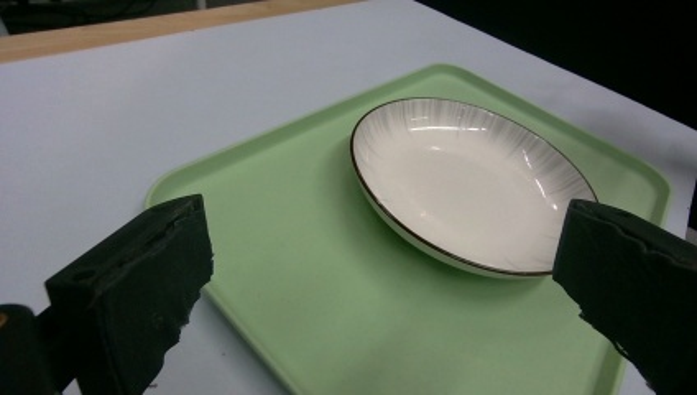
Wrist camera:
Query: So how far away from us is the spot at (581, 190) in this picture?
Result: 262 millimetres
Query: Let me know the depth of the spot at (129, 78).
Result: 316 millimetres
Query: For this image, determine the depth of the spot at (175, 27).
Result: 439 millimetres
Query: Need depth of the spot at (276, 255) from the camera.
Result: 213 millimetres
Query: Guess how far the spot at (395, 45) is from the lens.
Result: 476 millimetres
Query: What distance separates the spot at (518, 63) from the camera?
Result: 507 millimetres
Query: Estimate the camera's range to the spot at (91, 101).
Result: 285 millimetres
